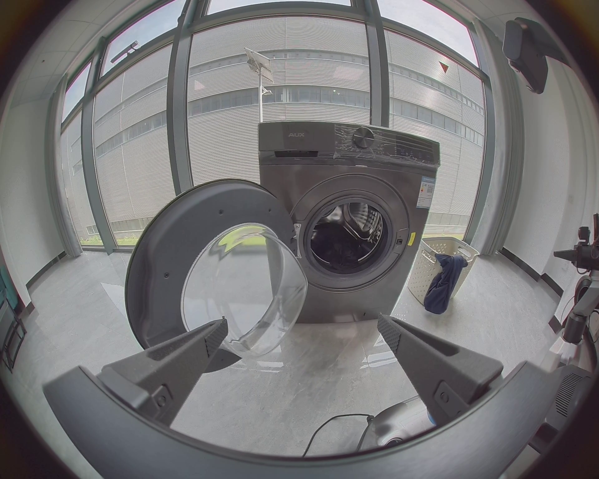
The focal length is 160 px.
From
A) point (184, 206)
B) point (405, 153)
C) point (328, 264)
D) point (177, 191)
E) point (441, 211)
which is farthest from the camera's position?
point (441, 211)

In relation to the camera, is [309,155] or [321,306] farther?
[321,306]

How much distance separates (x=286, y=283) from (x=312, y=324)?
46.5 cm

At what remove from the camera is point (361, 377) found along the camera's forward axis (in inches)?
19.57

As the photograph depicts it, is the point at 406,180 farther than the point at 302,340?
No

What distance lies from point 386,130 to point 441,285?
2.498 ft

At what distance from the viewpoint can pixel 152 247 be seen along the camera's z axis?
0.17 meters

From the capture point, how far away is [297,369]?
547mm

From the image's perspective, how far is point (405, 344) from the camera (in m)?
0.07

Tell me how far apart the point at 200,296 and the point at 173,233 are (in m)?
0.12

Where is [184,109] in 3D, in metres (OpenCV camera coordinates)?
(-0.872, -0.990, 0.857)

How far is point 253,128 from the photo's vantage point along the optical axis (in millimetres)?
999

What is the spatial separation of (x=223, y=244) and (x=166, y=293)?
12.1 centimetres

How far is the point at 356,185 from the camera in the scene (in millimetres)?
460

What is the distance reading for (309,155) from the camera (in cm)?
41.7

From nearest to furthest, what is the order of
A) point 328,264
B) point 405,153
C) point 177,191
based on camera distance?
point 405,153 → point 328,264 → point 177,191

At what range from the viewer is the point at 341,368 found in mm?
539

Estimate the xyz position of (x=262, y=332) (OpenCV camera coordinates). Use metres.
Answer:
(-0.095, 0.244, 0.382)

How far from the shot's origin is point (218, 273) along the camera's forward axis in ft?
0.85

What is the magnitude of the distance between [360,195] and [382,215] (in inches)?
4.65

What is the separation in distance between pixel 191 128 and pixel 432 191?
1.56 meters

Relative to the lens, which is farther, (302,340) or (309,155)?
(302,340)

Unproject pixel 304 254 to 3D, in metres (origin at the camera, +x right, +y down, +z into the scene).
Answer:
(0.021, 0.053, 0.568)
